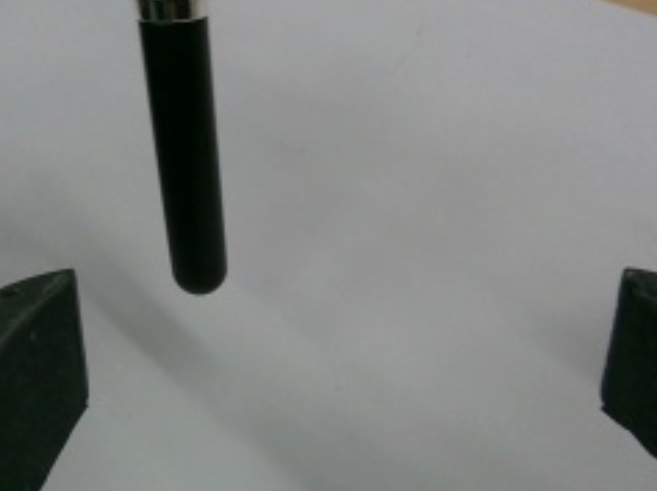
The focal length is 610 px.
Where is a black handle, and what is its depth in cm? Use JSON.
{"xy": [178, 56], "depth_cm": 13.4}
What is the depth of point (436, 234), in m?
0.248
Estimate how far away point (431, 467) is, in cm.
18.6
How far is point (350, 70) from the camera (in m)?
0.329
